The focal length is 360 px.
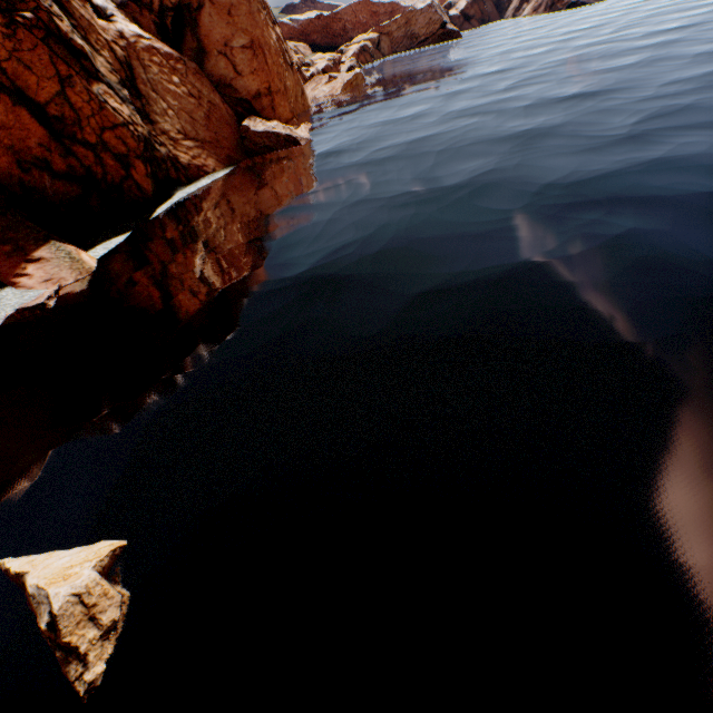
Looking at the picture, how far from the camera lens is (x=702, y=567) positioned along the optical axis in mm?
5520

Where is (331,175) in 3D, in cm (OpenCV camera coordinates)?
(-172, -1242, 2445)

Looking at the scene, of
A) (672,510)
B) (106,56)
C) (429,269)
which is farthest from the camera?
(106,56)

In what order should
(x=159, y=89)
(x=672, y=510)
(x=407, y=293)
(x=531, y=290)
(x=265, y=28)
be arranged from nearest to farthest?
(x=672, y=510)
(x=531, y=290)
(x=407, y=293)
(x=159, y=89)
(x=265, y=28)

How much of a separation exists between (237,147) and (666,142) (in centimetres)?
3165

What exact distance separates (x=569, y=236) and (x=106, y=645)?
55.4ft

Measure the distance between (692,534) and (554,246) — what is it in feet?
32.3

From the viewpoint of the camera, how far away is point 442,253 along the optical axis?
549 inches

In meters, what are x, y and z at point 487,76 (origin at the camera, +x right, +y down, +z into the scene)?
(15.02, -32.15, 40.91)

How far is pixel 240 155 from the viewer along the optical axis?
32.9m

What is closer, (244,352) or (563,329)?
(563,329)

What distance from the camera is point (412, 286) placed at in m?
12.7

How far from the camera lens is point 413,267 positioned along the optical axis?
13.6 meters

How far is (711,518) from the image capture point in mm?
5965

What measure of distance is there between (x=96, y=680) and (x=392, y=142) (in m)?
31.8

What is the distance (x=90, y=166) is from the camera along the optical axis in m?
24.4

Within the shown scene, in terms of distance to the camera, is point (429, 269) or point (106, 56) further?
point (106, 56)

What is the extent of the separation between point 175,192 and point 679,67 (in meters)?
40.4

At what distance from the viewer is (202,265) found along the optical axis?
17.5m

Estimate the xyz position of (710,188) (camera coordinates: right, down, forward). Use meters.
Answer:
(13.45, -6.37, 13.55)

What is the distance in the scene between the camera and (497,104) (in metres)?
30.1

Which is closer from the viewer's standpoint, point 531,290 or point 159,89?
point 531,290

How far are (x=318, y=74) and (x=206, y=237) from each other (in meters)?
73.4
